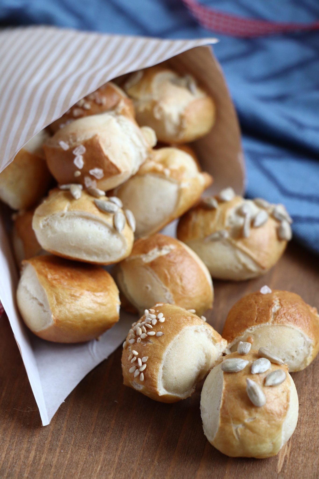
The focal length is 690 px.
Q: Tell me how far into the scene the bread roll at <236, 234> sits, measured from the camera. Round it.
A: Somewhere near 28 centimeters.
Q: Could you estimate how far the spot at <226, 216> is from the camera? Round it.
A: 28 centimeters.
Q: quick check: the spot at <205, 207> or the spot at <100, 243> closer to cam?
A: The spot at <100, 243>, I think.
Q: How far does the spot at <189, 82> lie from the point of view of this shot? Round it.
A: That's 30 centimeters.
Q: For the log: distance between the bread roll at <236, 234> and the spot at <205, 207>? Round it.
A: Best guess: 2 centimeters.
